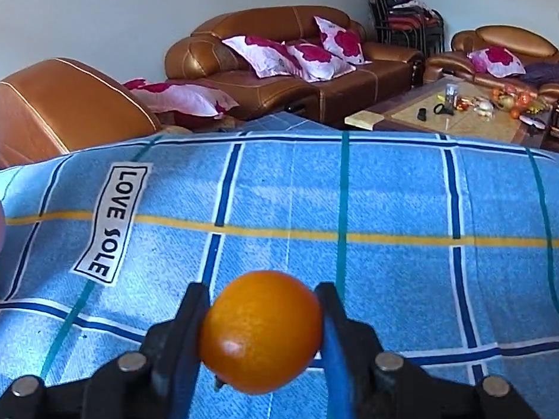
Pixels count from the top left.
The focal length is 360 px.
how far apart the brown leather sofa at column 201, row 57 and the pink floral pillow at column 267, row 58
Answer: 41.9 cm.
